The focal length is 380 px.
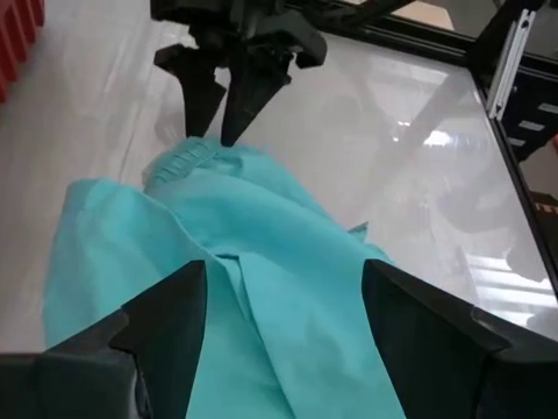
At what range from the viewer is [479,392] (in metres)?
0.063

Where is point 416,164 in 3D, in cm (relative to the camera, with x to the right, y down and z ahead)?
(17.7, -5.8, 50.2)

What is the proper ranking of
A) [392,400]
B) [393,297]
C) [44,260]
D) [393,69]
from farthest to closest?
[393,69] > [44,260] > [392,400] > [393,297]

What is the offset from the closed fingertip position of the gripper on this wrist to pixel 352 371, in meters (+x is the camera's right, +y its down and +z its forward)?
(0.038, 0.068, 0.097)

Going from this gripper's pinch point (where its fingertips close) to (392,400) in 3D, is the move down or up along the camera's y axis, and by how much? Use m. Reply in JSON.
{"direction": "down", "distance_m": 0.082}

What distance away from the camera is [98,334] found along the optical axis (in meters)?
0.062

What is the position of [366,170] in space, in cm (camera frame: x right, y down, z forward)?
(10.6, -4.7, 46.9)

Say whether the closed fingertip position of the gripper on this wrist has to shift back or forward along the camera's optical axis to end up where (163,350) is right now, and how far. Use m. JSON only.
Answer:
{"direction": "back", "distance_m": 0.042}

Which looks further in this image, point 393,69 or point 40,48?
point 393,69

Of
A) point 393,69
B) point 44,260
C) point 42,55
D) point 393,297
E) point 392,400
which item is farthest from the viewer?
point 393,69

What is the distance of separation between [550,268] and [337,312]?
36.7 centimetres

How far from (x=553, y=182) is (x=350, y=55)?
2.060 meters

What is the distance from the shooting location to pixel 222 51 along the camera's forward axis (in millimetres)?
346

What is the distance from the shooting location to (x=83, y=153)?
365 mm

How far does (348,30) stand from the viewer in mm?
629

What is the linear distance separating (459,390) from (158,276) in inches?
7.34

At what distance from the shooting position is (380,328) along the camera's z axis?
96mm

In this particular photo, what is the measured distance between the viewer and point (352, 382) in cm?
20.6

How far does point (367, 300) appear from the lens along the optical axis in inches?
4.11

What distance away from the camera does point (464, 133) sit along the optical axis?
1.876 feet

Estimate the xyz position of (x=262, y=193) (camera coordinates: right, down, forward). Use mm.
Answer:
(-12, -10, 252)

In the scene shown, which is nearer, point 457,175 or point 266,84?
point 266,84

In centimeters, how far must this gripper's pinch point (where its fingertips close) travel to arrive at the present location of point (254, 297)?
11.2

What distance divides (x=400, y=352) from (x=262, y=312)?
136mm

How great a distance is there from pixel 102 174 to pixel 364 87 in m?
0.392

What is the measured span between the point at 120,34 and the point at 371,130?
35.7 centimetres

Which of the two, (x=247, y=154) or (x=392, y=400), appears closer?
(x=392, y=400)
